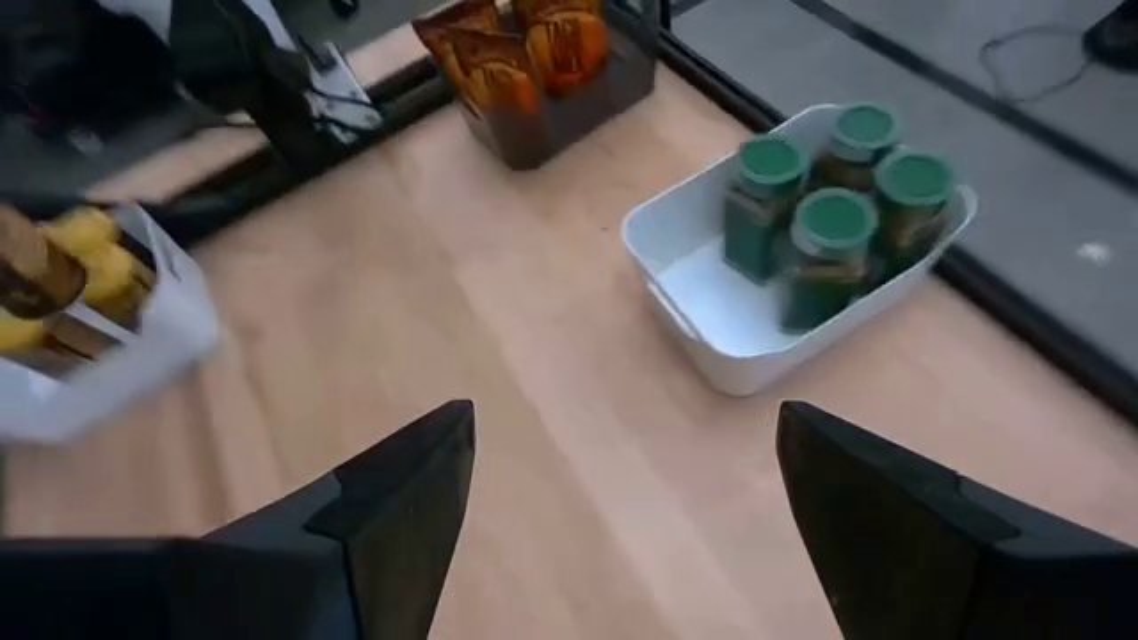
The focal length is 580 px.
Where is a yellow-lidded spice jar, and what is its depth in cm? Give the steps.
Location: (120, 283)
Endpoints: (100, 312), (131, 256)
Apparent size = √((131 - 100)² + (312 - 256)²) = 64 px
Physical size ≈ 5.1 cm
Distance = focal length × physical size / apparent size = 580 × 5.1 / 64 = 46.2 cm
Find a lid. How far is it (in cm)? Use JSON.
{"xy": [914, 176], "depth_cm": 33.7}
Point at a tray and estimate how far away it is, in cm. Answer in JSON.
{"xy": [717, 310], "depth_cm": 44.0}
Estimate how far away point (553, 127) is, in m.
0.532
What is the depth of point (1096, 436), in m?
0.350
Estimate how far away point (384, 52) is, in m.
0.696
